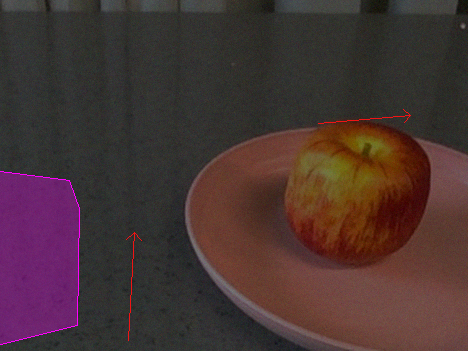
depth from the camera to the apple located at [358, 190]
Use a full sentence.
From the lens, the apple located at [358, 190] is about 30.2 centimetres away.

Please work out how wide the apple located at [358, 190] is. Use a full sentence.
The physical width of the apple located at [358, 190] comes out to 6.7 centimetres.

